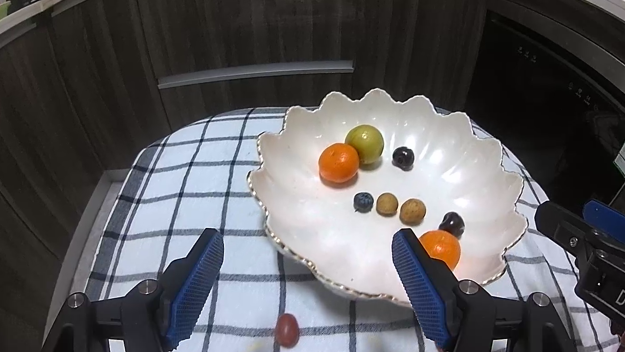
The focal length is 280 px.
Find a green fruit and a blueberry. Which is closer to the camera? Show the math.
Green fruit: pixel (365, 143), depth ≈ 30.9 cm
Blueberry: pixel (363, 201), depth ≈ 27.7 cm
Compare the depths: 27.7 < 30.9
Closer: blueberry
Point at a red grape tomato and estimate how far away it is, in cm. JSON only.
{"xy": [287, 330], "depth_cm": 18.6}
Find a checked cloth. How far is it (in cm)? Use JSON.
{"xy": [204, 178], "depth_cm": 32.7}
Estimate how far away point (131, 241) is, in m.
0.251
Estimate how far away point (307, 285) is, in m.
0.229
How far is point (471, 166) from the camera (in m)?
0.290
